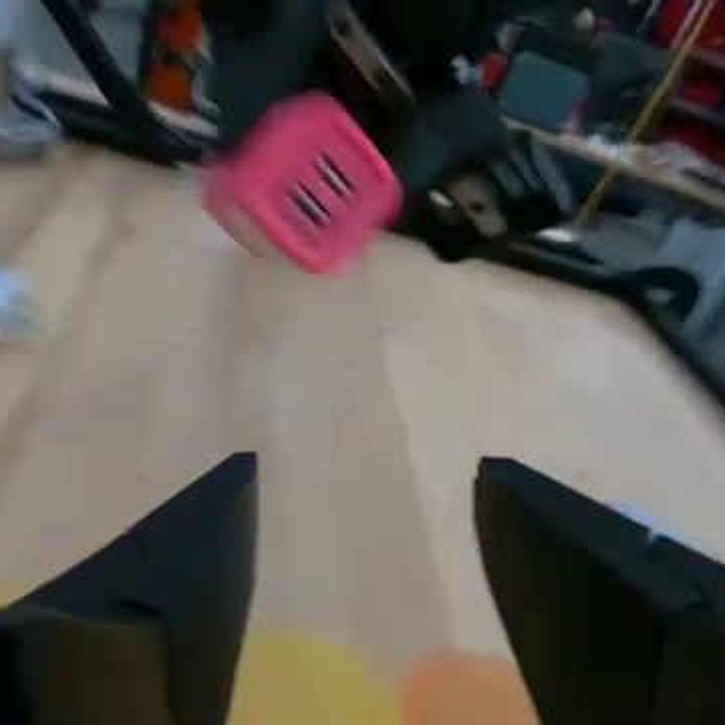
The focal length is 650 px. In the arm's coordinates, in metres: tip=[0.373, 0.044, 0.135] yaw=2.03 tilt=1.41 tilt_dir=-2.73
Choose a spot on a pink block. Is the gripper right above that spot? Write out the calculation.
Pink block: pixel (303, 182)
Spot straight below the gripper: below the image
Gap right in the image ≈ -0.018 m
Gap up in the image ≈ 0.065 m
Image right, in the arm's axes = (cos(yaw), sin(yaw)) = (cos(2.03), sin(2.03)) = (-0.443, 0.896)
Image up, in the arm's axes = (-sin(yaw), cos(yaw)) = (-0.896, -0.443)
Move = gap right × image right + gap up × image up = -0.018 × (-0.443, 0.896) + 0.065 × (-0.896, -0.443) = (-0.050, -0.045) m
Goal = tip + move = (0.373, 0.044) + (-0.050, -0.045) = (0.323, -0.001) m
Length of the move = √((-0.050)² + (-0.045)²) = 0.067 m
Lined up (within 0.02 m)? 0.067 ≥ 0.02, so no
